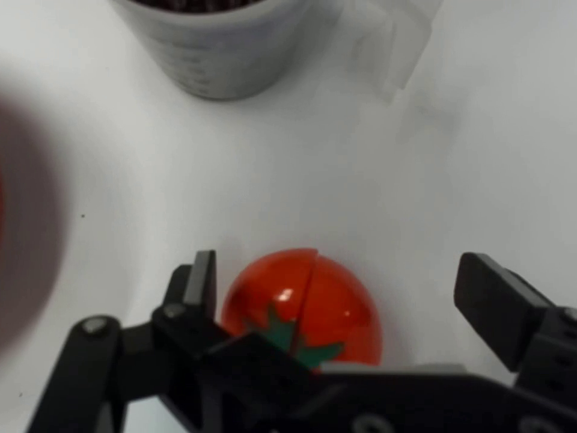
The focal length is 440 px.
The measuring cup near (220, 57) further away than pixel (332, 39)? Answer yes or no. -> no
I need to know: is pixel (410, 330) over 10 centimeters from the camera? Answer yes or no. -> yes
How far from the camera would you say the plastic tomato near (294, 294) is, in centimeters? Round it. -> Roughly 16 centimeters from the viewpoint.
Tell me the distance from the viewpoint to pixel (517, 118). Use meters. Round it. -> 0.20 meters, roughly.
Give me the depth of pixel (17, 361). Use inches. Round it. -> About 7 inches.
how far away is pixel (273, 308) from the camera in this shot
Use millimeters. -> 156 millimeters, roughly.
